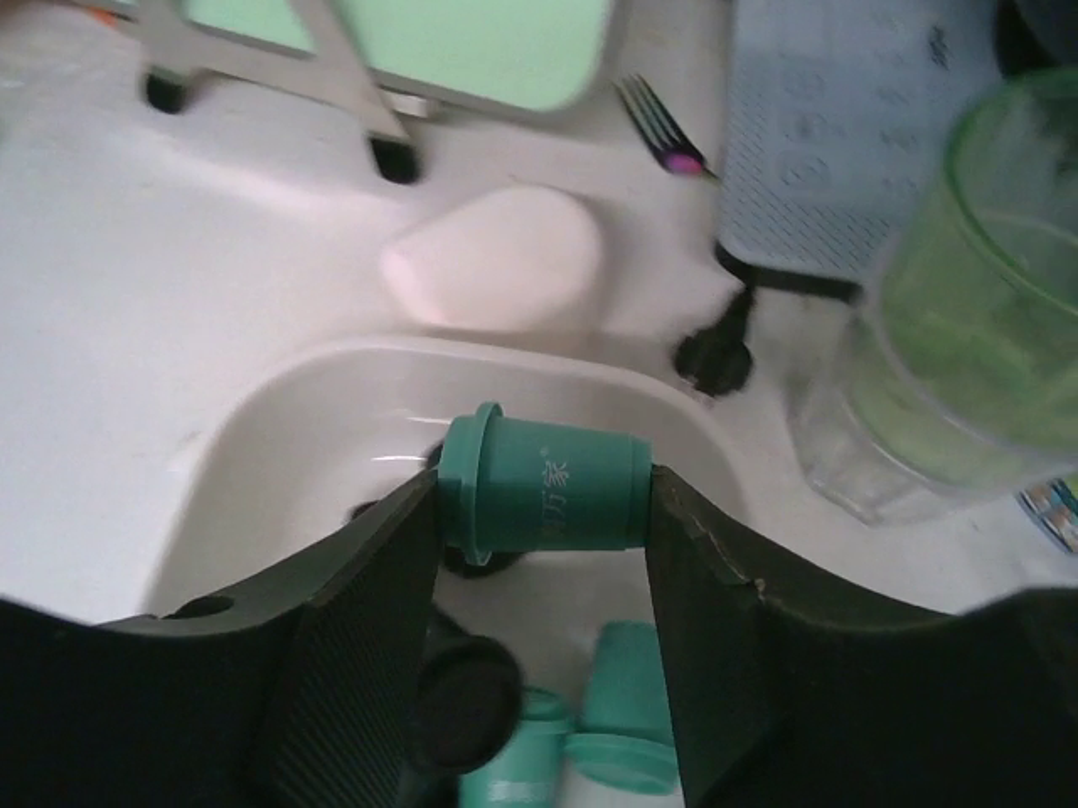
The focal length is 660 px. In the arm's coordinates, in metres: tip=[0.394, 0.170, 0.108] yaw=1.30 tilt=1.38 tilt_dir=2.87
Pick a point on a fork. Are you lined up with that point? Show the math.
Fork: pixel (657, 127)
Going straight down, the gripper lands at: (518, 488)
Error right in the image ≈ 0.061 m
Error up in the image ≈ 0.219 m
Image right, in the arm's axes = (cos(yaw), sin(yaw)) = (cos(1.30), sin(1.30)) = (0.267, 0.964)
Image up, in the arm's axes = (-sin(yaw), cos(yaw)) = (-0.964, 0.267)
Move = error right × image right + error up × image up = 0.061 × (0.267, 0.964) + 0.219 × (-0.964, 0.267) = (-0.195, 0.117) m
Target = tip + move = (0.394, 0.170) + (-0.195, 0.117) = (0.199, 0.287) m
Distance to move = √((-0.195)² + 0.117²) = 0.227 m
Lined up (within 0.02 m)? 0.227 ≥ 0.02, so no
